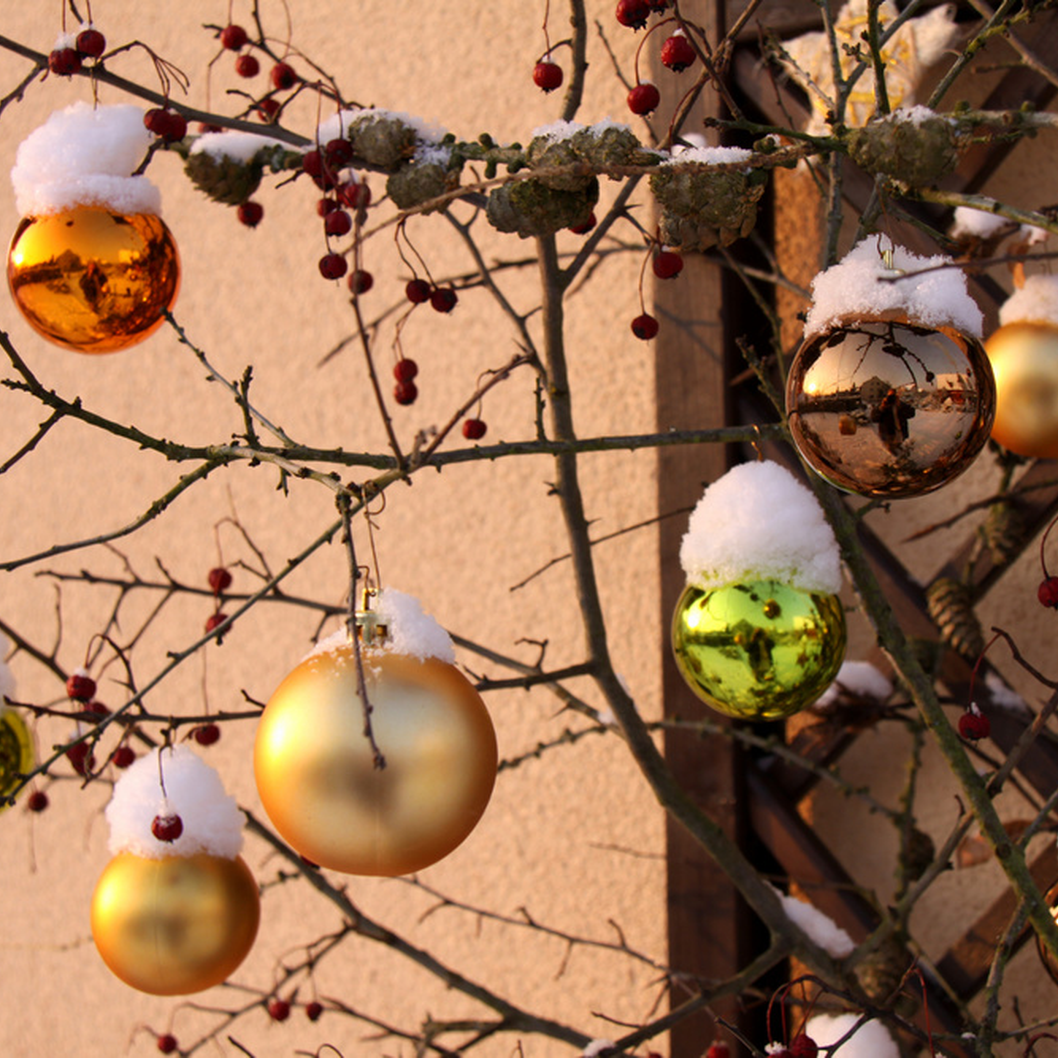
Give the depth of the green glass bauble at 759,646 relative to the camera. Answer in centimeters. Answer in JSON. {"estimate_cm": 57.8}
How far off is the snow cap on bauble at 892,291 from whoever took this picture (centimeters)? Answer in JSON. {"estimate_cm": 50.3}
Depth of the large matte gold bauble at 346,774 from the viewer (centimeters)? Answer in JSON. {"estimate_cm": 50.2}
Which is farther away in this picture, point 738,524 or point 411,774? Answer in JSON. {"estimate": "point 738,524"}
How far from the camera would you say point 773,638 is (centimeters)? Answer in JSON. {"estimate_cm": 57.7}
What's the 3D distance the snow cap on bauble at 892,291 to the green glass bauble at 759,646 (centimeters)? Answer in JSON. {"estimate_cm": 14.3}
From this vantage point, how far off is point 346,719 (centimeters)? Answer in JSON. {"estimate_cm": 50.5}
